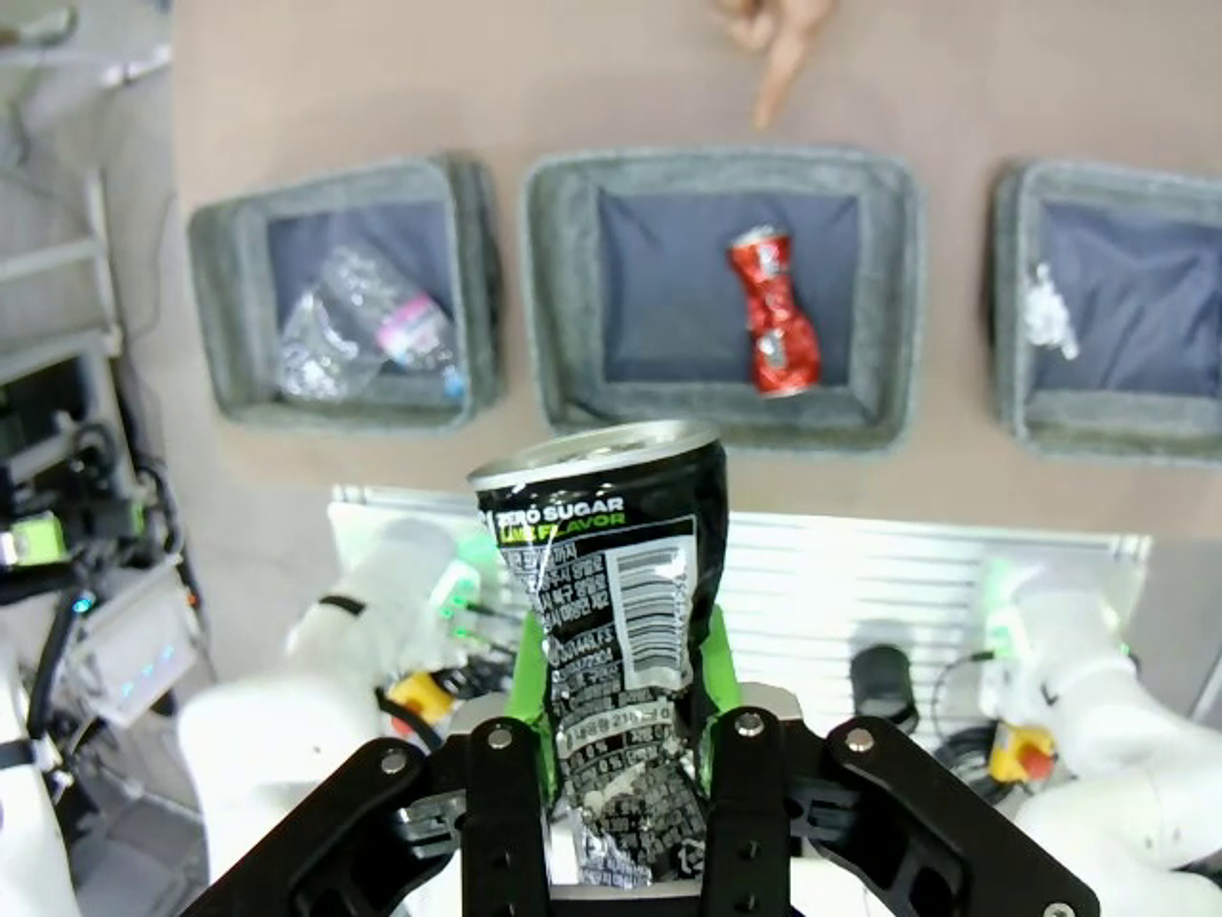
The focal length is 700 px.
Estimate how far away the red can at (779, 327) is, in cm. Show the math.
Physical span ≈ 12.8 cm
Opposite edges: (759, 227), (793, 394)
Span in the image = √((793 − 759)² + (394 − 227)²) = 170 px
Distance from the camera = focal length × physical span ÷ span in the image = 700 × 12.8 ÷ 170 = 52.7 cm
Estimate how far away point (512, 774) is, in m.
0.096
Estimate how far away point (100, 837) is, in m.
2.838
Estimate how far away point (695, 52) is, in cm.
47.6
